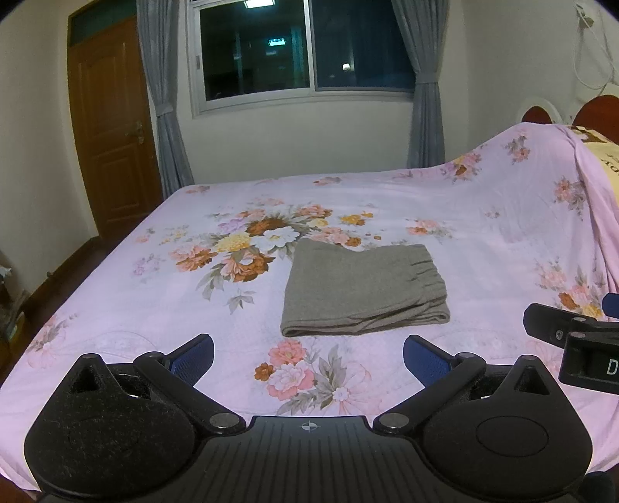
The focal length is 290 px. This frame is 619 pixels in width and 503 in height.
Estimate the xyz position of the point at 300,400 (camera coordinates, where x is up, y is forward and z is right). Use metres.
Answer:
(-0.184, 0.370, -0.014)

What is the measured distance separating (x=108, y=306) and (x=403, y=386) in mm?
648

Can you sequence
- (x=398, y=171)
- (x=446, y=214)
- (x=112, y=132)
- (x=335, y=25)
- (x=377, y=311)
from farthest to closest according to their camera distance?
(x=112, y=132) → (x=335, y=25) → (x=398, y=171) → (x=446, y=214) → (x=377, y=311)

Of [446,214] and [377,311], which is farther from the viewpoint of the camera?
[446,214]

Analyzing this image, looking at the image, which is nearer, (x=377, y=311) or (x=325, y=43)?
(x=377, y=311)

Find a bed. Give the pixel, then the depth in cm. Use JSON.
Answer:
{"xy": [484, 239], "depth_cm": 70.2}

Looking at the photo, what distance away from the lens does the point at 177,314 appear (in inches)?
21.44

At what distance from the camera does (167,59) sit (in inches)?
56.32

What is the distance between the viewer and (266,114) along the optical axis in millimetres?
1845

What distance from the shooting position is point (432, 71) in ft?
5.234

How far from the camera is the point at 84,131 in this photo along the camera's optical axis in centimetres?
170.5

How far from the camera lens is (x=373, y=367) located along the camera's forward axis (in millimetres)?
411

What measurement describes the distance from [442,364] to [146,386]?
0.354 ft

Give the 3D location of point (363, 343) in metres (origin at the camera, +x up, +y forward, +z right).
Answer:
(-0.122, 0.453, 0.085)

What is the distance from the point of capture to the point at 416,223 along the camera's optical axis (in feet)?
2.679

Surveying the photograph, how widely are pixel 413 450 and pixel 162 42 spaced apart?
2.300m

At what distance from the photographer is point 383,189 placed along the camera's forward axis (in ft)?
3.621

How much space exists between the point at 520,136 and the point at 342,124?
141.8cm
